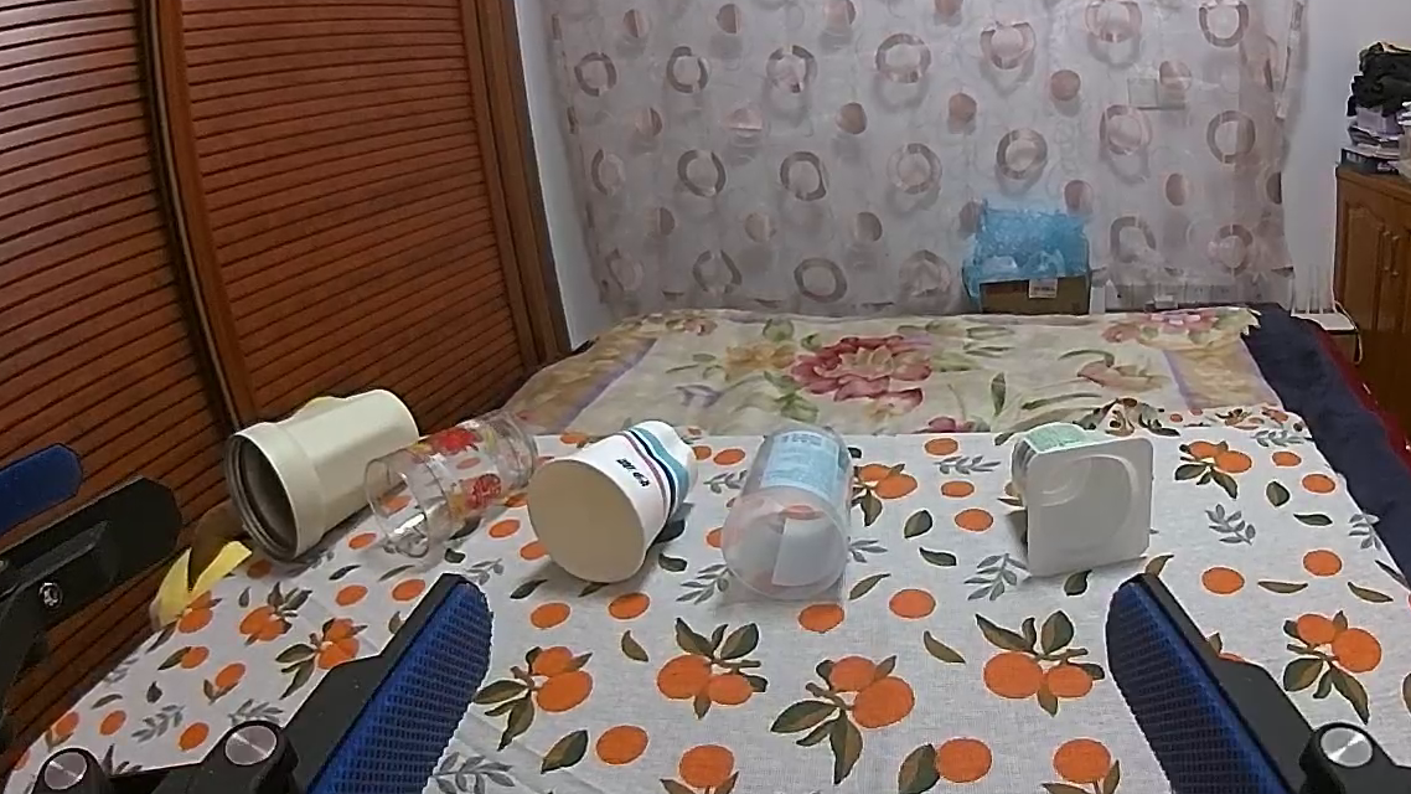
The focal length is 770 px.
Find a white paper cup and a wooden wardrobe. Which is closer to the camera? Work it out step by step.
White paper cup: pixel (599, 506), depth ≈ 36.4 cm
Wooden wardrobe: pixel (171, 148), depth ≈ 69.4 cm
Comparison: 36.4 < 69.4
Closer: white paper cup
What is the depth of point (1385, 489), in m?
0.750
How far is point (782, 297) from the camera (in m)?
2.385
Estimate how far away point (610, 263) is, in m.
2.486
